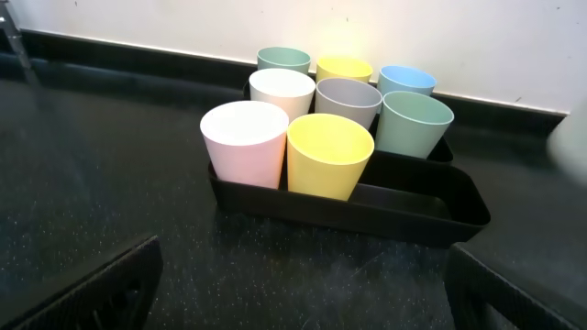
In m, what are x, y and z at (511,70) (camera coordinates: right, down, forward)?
(0.335, -0.143, 0.440)

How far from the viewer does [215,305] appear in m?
0.218

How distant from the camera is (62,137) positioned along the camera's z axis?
36.3 cm

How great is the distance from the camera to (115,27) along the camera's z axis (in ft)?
1.642

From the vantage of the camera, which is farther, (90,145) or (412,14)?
(412,14)

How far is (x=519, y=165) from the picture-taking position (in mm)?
409

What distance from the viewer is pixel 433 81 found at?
0.388 m

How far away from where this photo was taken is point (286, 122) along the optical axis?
0.266 meters

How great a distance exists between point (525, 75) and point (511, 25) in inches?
3.24

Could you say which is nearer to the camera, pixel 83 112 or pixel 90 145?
pixel 90 145

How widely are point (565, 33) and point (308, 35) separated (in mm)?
352

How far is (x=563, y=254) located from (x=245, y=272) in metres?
0.309

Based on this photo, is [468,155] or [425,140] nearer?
[425,140]

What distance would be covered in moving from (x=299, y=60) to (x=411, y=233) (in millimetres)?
281

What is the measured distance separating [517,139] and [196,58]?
20.93 inches

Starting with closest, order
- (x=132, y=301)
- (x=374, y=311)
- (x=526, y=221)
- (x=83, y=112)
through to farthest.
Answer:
1. (x=132, y=301)
2. (x=374, y=311)
3. (x=526, y=221)
4. (x=83, y=112)

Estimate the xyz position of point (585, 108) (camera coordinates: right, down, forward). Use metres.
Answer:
(0.458, -0.088, 0.453)

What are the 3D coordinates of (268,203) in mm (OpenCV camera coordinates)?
(-17, 34, 271)

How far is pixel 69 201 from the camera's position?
284mm

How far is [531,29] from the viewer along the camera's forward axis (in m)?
0.407

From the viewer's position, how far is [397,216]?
0.257 m

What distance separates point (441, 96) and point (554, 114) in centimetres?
17.5

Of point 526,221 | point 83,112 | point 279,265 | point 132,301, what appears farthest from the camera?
point 83,112
